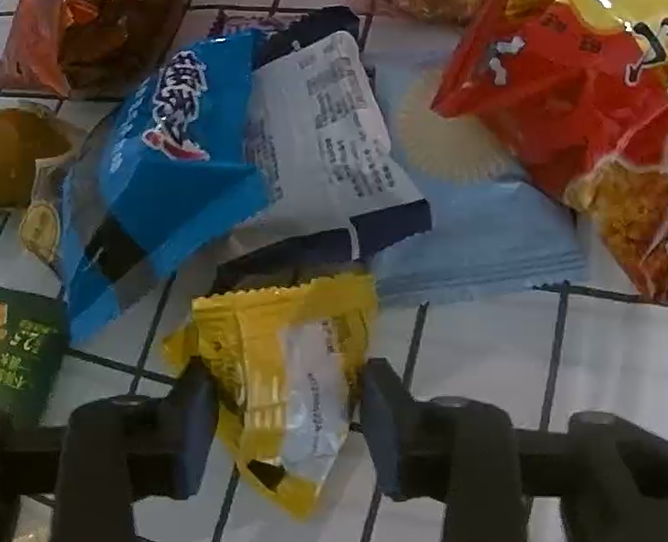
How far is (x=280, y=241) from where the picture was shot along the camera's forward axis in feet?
0.59

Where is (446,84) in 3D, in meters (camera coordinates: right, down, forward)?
(0.025, -0.040, 0.139)

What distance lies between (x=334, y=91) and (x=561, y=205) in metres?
0.07

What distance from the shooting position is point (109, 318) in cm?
16.5

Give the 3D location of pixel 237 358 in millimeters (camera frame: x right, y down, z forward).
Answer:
(-18, 17, 125)

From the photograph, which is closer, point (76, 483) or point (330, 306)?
point (76, 483)

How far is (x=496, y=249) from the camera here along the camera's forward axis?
0.573ft

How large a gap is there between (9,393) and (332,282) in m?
0.11

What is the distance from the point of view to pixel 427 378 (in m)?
0.18

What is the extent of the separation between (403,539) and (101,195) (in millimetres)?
115

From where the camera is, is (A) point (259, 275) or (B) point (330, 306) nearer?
(B) point (330, 306)

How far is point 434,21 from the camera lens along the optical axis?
215 mm

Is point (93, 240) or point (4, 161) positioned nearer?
point (93, 240)

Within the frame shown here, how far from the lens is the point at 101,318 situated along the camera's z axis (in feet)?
0.54

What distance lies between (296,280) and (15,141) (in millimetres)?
111

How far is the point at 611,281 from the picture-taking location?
0.17 meters

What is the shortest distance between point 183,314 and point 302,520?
0.07 meters

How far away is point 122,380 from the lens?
0.629 feet

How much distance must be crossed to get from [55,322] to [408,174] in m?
0.12

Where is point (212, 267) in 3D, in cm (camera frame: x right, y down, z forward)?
(-3.6, -0.1, 19.9)

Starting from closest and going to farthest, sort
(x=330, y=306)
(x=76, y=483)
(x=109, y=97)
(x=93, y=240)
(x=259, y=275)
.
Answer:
1. (x=76, y=483)
2. (x=330, y=306)
3. (x=93, y=240)
4. (x=259, y=275)
5. (x=109, y=97)

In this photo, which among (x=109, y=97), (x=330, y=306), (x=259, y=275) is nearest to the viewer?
(x=330, y=306)

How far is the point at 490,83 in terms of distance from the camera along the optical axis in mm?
133
